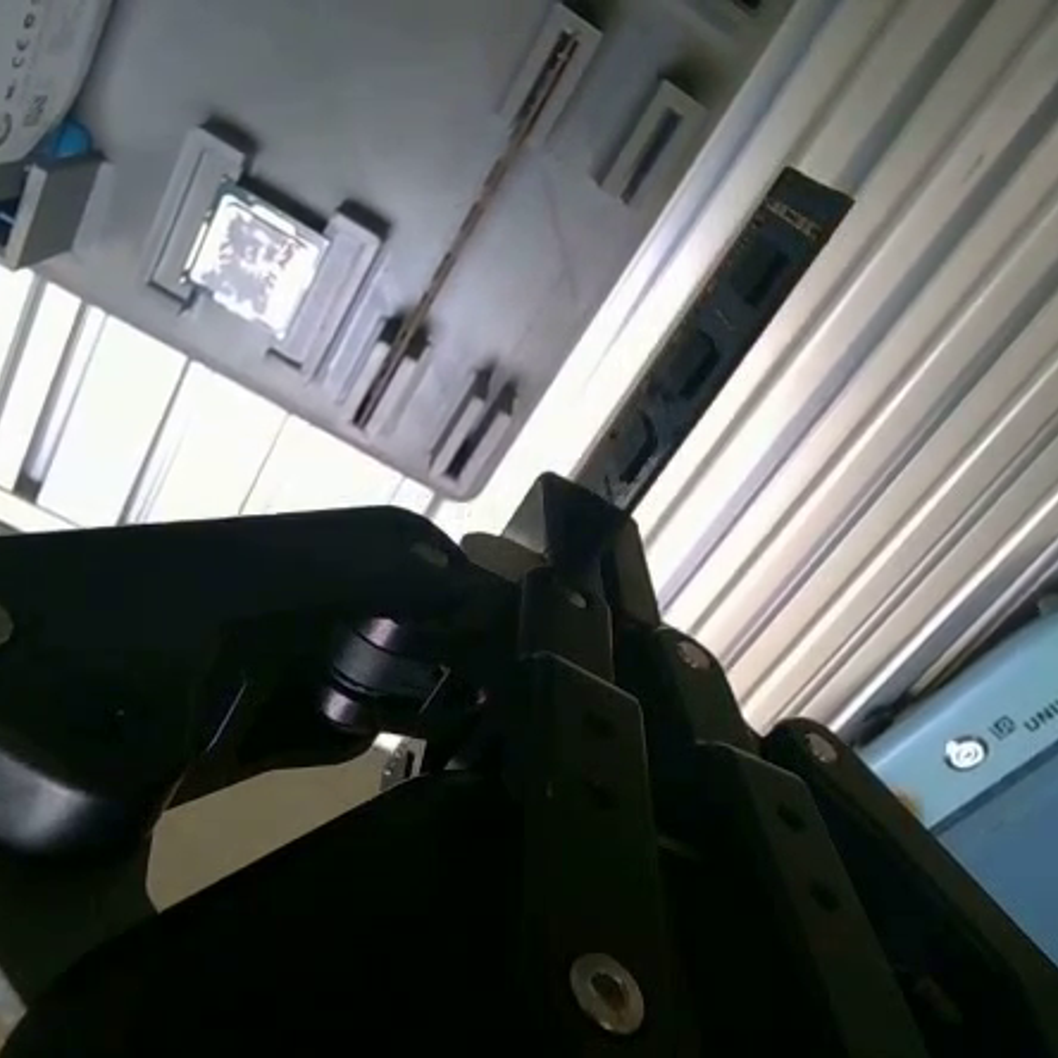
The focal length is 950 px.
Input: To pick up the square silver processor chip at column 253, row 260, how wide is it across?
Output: approx. 3.7 cm
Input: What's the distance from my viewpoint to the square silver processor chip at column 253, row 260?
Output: approx. 30.0 cm
